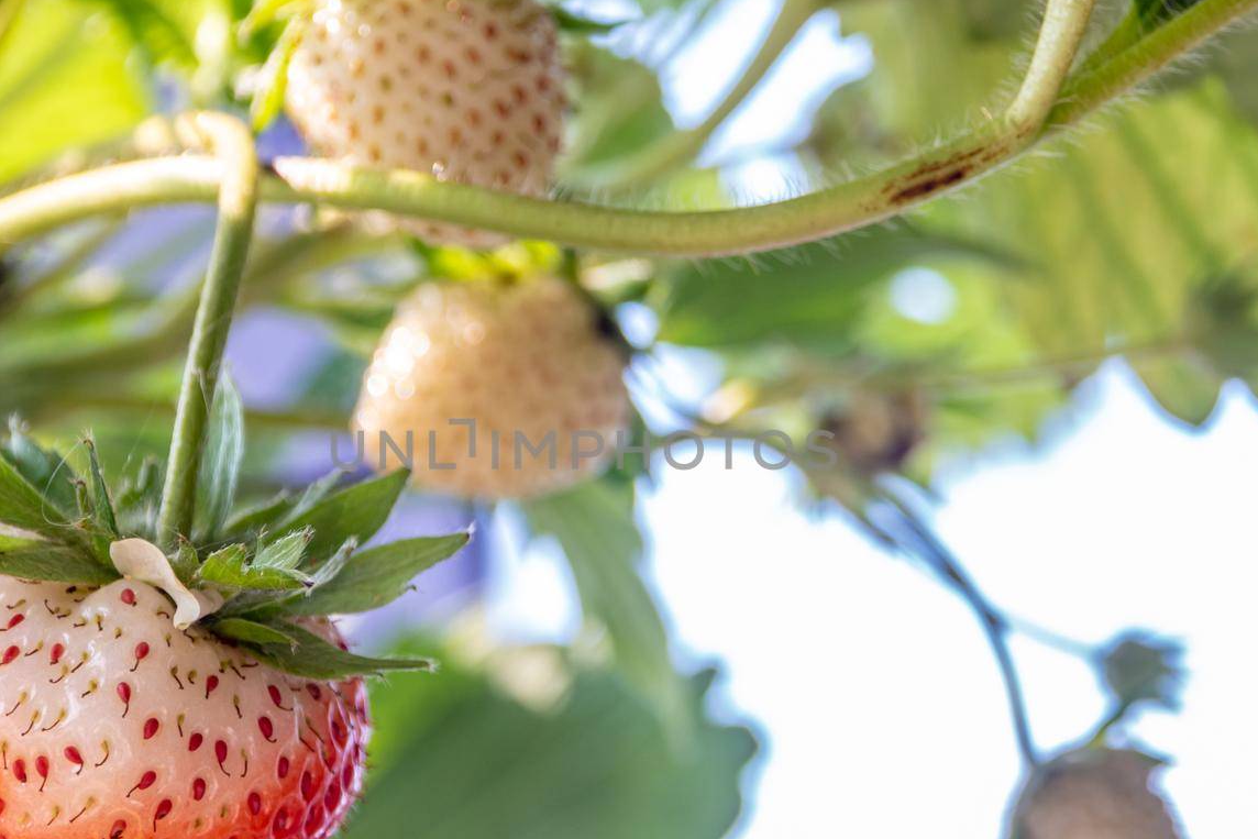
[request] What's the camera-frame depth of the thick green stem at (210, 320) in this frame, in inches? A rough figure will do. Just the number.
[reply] 6
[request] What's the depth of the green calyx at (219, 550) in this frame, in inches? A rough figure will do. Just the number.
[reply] 6
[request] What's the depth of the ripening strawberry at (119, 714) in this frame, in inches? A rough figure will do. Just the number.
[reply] 6
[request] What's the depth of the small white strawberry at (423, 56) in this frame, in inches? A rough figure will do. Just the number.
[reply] 7
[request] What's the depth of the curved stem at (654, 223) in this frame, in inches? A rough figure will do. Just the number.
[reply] 6
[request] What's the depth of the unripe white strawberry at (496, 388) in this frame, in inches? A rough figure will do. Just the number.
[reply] 9
